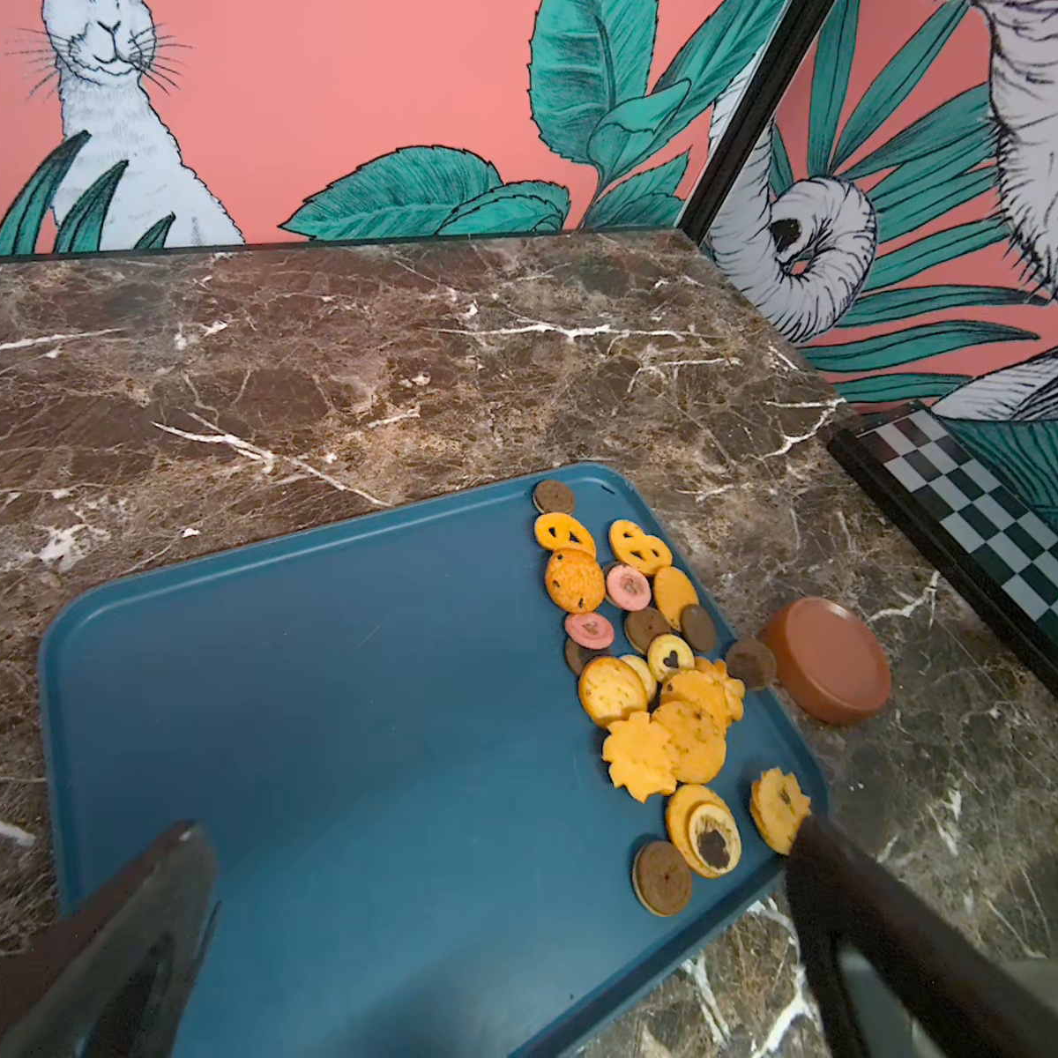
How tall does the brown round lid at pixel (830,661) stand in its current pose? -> 2.0 cm.
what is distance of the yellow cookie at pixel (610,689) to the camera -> 34.8 cm.
